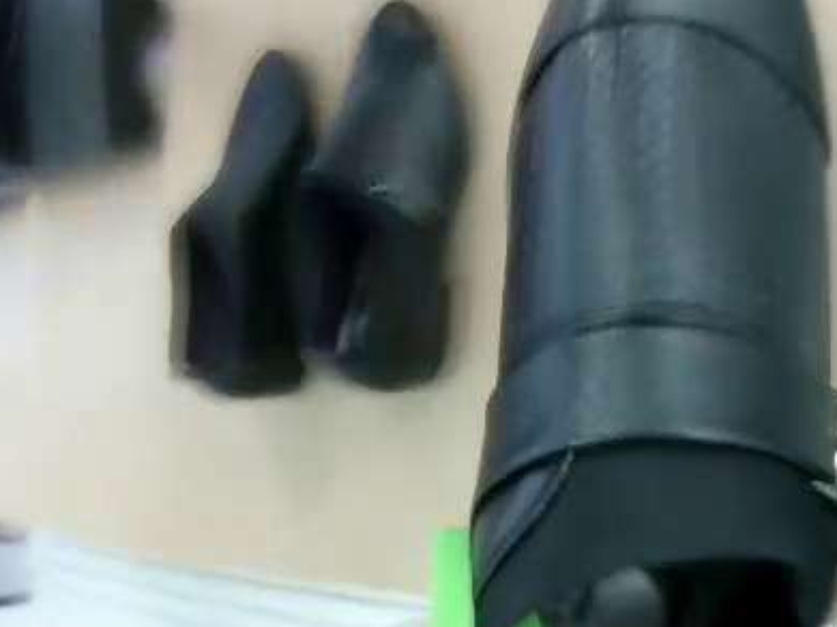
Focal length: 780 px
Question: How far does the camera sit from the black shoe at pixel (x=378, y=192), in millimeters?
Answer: Depth: 446 millimeters.

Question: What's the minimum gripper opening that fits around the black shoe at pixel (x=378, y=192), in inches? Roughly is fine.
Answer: I'd say 4 inches.

